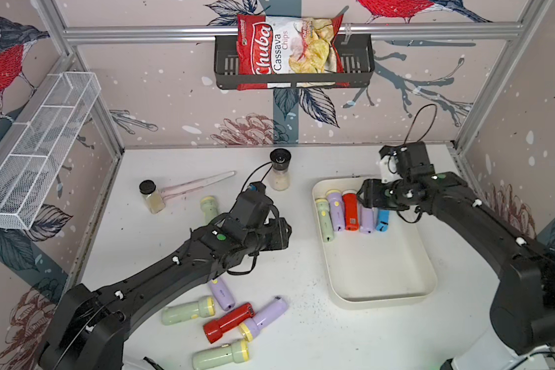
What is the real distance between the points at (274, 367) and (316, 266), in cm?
26.4
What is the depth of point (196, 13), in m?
0.932
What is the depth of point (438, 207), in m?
0.631
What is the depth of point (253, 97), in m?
1.148
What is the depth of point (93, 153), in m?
1.145
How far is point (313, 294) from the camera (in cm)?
89.9
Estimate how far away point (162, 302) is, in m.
0.505
